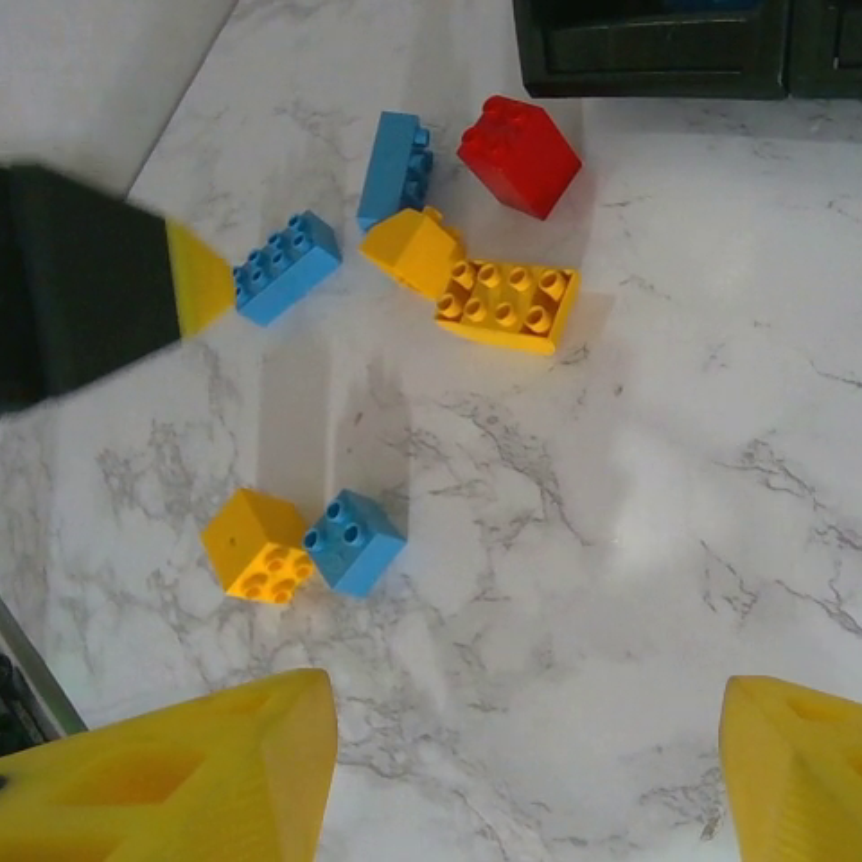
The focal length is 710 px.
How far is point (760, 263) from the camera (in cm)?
26.1
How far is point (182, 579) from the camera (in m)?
0.369
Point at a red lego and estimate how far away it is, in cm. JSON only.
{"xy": [518, 153], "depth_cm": 29.5}
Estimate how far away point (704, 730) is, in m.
0.219
